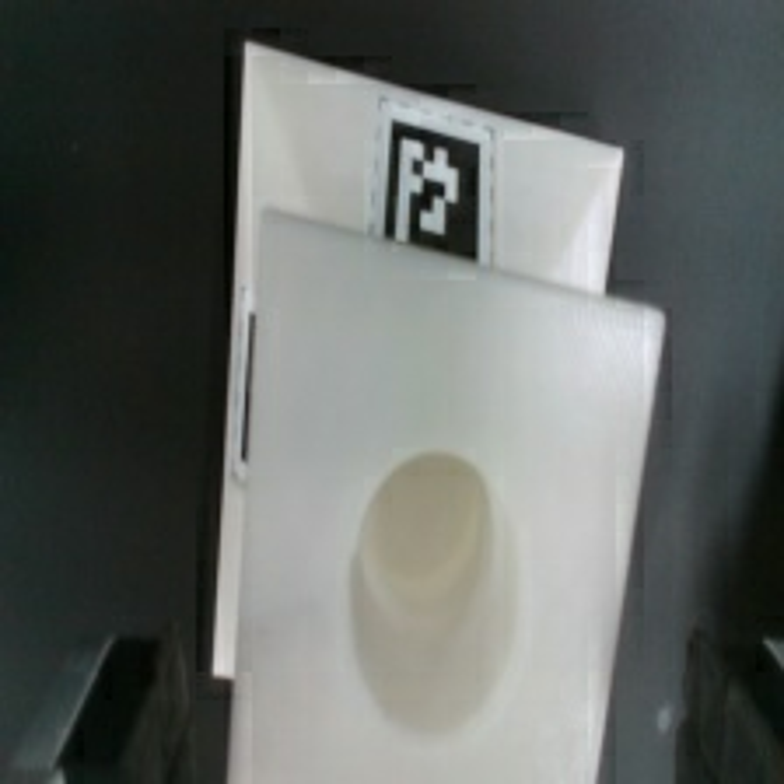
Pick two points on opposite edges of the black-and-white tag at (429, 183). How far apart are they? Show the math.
True size ≈ 2.5 cm
Endpoints: (376, 183), (491, 183)
Size in pixels = 491 − 376 = 115 px
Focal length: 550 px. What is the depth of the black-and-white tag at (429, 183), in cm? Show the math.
Distance = focal length × true size ÷ size in pixels = 550 × 2.5 ÷ 115 = 12.0 cm
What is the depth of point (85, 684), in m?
0.072
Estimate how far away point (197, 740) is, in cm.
15.2
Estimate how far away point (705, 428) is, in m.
0.148
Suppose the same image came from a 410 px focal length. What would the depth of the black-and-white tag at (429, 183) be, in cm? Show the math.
Distance = focal length × true size ÷ size in pixels = 410 × 2.5 ÷ 115 = 8.9 cm
